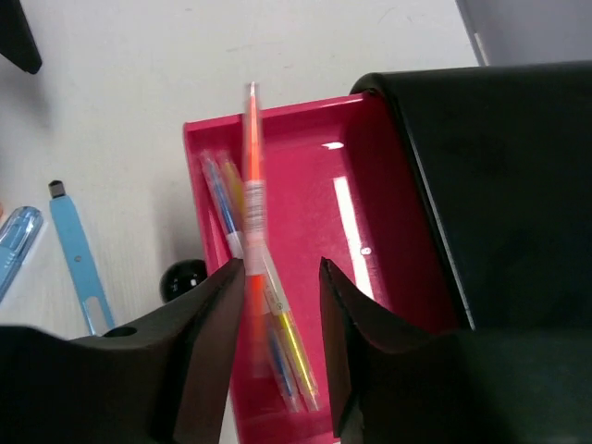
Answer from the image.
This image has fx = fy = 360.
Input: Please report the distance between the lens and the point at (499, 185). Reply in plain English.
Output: 18.6 cm.
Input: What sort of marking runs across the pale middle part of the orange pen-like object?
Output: Fine crosswise lines
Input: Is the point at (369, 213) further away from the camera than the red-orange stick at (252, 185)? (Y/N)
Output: Y.
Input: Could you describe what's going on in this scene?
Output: A dark two-fingered gripper is over an open pinkish-red box that holds several slim pen-like objects, with an orange one near its fingers. The box rests on a pale surface, with a large black object to its right. Light blue pen-like items and a small shiny black round object are on the left.
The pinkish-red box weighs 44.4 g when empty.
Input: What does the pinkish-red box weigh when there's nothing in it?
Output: 44.4 g
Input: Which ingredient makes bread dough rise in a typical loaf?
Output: Yeast
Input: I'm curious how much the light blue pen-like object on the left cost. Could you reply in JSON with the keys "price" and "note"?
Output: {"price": null, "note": "The price can't be told from the photo."}
